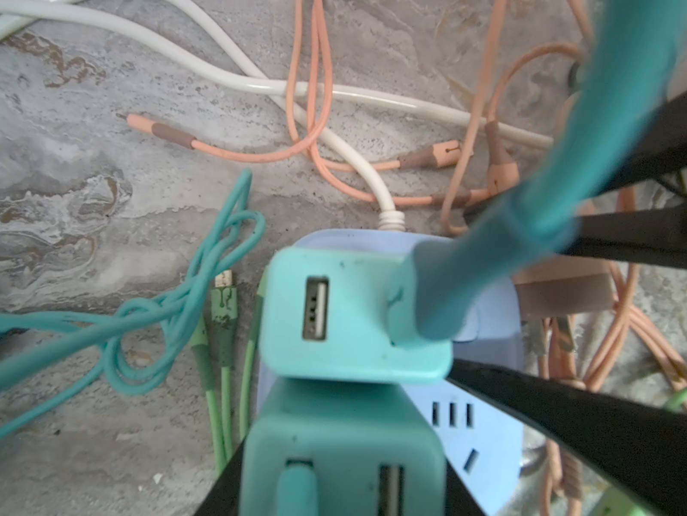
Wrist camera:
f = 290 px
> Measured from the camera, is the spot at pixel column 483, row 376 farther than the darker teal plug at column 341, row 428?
yes
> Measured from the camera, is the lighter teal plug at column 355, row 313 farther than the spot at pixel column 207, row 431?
no
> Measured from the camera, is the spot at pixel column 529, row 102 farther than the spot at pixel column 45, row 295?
yes
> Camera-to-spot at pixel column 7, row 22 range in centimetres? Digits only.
13.8
